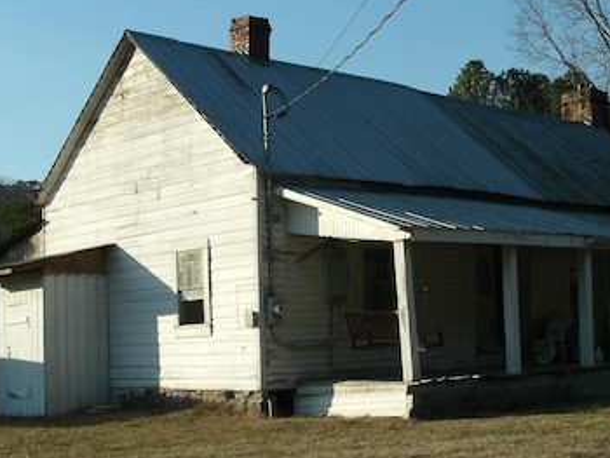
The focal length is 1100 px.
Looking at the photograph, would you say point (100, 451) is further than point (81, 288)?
No

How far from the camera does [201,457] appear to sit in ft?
37.7

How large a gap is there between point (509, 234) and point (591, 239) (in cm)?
187

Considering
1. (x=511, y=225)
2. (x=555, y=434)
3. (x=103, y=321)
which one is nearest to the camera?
(x=555, y=434)

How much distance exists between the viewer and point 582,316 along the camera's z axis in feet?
56.0

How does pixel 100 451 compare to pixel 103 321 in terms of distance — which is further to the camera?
pixel 103 321

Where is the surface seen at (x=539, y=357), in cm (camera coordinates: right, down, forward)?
(424, 233, 1963)

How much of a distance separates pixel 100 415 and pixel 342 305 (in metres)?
4.23

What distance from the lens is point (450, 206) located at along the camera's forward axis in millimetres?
17350

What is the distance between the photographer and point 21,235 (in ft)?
71.0

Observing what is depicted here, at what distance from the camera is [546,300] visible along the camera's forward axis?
21085 millimetres

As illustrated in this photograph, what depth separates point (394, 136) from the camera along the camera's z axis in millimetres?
20233

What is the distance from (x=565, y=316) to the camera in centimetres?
2112

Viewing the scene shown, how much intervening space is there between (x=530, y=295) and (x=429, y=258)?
3.20 meters

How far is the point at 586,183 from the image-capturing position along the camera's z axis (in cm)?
2356

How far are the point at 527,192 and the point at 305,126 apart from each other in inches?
184

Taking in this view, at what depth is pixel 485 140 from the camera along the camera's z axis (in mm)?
22879

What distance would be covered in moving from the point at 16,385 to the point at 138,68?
579 cm

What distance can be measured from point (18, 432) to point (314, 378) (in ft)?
14.1

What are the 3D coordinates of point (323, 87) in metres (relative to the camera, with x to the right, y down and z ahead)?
(0.35, -2.68, 20.91)

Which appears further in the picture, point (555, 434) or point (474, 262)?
point (474, 262)

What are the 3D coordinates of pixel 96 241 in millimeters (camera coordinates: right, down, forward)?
(-3679, 219, 19533)

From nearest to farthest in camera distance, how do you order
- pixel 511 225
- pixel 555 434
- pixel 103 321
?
pixel 555 434 < pixel 511 225 < pixel 103 321
